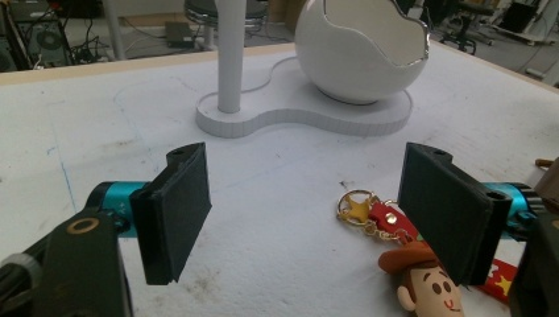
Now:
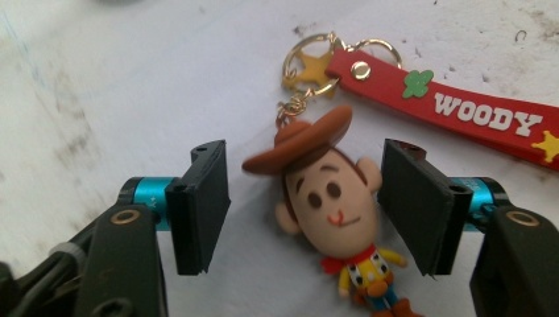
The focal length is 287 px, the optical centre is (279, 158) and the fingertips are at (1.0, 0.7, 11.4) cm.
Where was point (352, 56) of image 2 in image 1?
[385, 208]
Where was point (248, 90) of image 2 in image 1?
[313, 215]
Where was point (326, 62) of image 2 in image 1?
[365, 208]
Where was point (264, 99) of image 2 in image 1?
[324, 223]
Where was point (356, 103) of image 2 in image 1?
[385, 238]
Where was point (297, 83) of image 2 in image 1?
[347, 217]
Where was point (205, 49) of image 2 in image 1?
[281, 181]
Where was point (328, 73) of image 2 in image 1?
[371, 216]
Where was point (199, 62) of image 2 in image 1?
[277, 189]
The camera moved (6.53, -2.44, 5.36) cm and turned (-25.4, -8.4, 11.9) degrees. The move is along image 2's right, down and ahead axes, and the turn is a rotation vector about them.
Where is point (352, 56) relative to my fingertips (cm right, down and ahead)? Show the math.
Match in image 1: (385, 208)
Lens distortion: small
Without the rotation = (385, 208) rotated by (25.4, 8.4, -11.9) degrees = (437, 47)
Parallax in x = 437 - 352 = 85 px
Pixels from centre = 437 - 279 = 158 px
Depth = (focal length * move right - pixels from centre * move ahead) / parallax = (287 * 6.53 - 158 * 5.36) / 85 = (1874.11 - 846.88) / 85 = 1027.23 / 85 = 12.1 cm
Right of the camera = (x - centre x) * depth / focal length = (352 - 279) * 12.1 / 287 = 3.1 cm
Down from the camera = (y - centre y) * depth / focal length = (56 - 158) * 12.1 / 287 = -4.3 cm
Offset = (right, down, depth) - fingertips = (3.1, -4.3, 12.1) - (1.0, 0.7, 11.4) = (2.1, -5.0, 0.7) cm
Between the fingers? no
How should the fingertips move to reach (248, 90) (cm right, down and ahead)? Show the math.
Match in image 1: (313, 215)
Lens distortion: small
Without the rotation = (313, 215) rotated by (25.4, 8.4, -11.9) degrees = (356, 73)
Parallax in x = 356 - 248 = 108 px
Pixels from centre = 356 - 279 = 77 px
Depth = (focal length * move right - pixels from centre * move ahead) / parallax = (287 * 6.53 - 77 * 5.36) / 108 = (1874.11 - 412.72) / 108 = 1461.39 / 108 = 13.5 cm
Right of the camera = (x - centre x) * depth / focal length = (248 - 279) * 13.5 / 287 = -1.5 cm
Down from the camera = (y - centre y) * depth / focal length = (90 - 158) * 13.5 / 287 = -3.2 cm
Offset = (right, down, depth) - fingertips = (-1.5, -3.2, 13.5) - (1.0, 0.7, 11.4) = (-2.5, -3.9, 2.1) cm
Between the fingers? no
